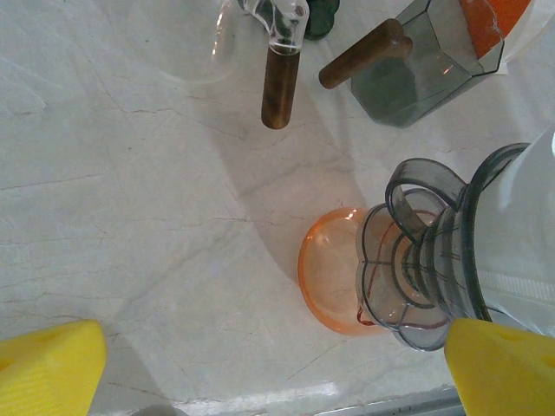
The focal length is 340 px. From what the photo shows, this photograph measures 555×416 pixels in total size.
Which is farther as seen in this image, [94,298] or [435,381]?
[435,381]

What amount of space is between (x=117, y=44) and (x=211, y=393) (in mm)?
263

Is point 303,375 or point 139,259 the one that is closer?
point 139,259

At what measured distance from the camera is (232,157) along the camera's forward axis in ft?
0.89

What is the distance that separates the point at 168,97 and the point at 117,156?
0.199 ft

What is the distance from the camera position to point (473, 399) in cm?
8.2

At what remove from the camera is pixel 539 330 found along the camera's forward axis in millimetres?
113

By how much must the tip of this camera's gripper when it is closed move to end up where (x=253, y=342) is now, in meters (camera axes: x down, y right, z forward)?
(0.064, -0.015, 0.159)

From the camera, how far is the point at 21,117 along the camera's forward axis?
0.725 feet

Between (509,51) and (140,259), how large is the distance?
45.8 centimetres

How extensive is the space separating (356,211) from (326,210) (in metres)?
0.03

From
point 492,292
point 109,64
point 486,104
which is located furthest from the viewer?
point 486,104

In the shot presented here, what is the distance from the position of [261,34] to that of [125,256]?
221 mm

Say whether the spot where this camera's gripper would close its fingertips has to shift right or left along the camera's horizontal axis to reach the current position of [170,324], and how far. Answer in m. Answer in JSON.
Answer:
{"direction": "left", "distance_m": 0.071}

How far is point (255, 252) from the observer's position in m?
0.27

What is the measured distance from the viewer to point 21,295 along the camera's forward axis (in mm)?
204

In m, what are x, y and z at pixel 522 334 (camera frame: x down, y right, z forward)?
(0.029, 0.058, 0.078)

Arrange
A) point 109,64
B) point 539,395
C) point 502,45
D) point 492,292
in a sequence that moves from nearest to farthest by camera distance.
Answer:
point 539,395, point 492,292, point 109,64, point 502,45

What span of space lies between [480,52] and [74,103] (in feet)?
1.00

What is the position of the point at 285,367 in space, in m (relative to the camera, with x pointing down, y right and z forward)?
(0.121, 0.010, 0.258)

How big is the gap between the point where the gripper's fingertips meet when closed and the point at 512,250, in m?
0.09

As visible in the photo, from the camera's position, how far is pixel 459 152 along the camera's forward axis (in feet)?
1.22

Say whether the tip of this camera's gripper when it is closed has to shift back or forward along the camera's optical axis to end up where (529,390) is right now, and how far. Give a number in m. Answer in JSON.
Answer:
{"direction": "back", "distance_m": 0.028}

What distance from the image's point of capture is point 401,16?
271 millimetres

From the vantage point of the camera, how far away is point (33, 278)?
8.20 inches

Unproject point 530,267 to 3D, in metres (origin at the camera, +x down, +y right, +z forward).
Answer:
(0.019, 0.083, 0.109)

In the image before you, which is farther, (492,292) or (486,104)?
(486,104)
